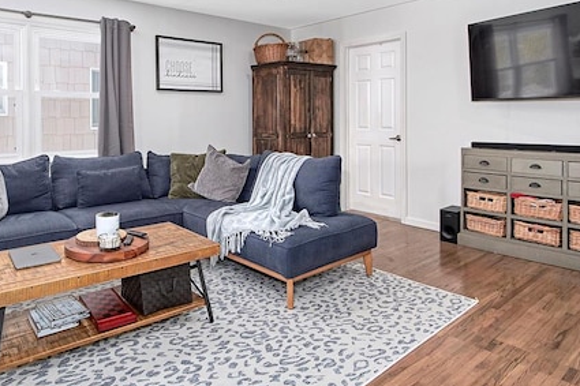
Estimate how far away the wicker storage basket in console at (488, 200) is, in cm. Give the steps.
Opposite edges: (465, 199), (506, 204)
True size ≈ 37.4 cm
Size in the image = √((506 − 465)² + (204 − 199)²) = 41 px
Focal length ≈ 440 px
Distance from the camera = focal length × true size ÷ size in the image = 440 × 37.4 ÷ 41 = 401.4 cm
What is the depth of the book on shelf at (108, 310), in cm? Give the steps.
Opposite edges: (99, 289), (120, 327)
True size ≈ 23.6 cm
Size in the image = √((120 − 99)² + (327 − 289)²) = 43 px
Distance from the camera = focal length × true size ÷ size in the image = 440 × 23.6 ÷ 43 = 241.5 cm
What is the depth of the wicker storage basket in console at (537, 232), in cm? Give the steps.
Opposite edges: (513, 228), (561, 238)
True size ≈ 40.7 cm
Size in the image = √((561 − 513)² + (238 − 228)²) = 49 px
Distance from the camera = focal length × true size ÷ size in the image = 440 × 40.7 ÷ 49 = 365.5 cm
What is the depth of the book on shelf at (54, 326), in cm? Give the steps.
Opposite edges: (28, 318), (81, 319)
True size ≈ 26.4 cm
Size in the image = √((81 − 28)² + (319 − 318)²) = 53 px
Distance from the camera = focal length × true size ÷ size in the image = 440 × 26.4 ÷ 53 = 219.2 cm
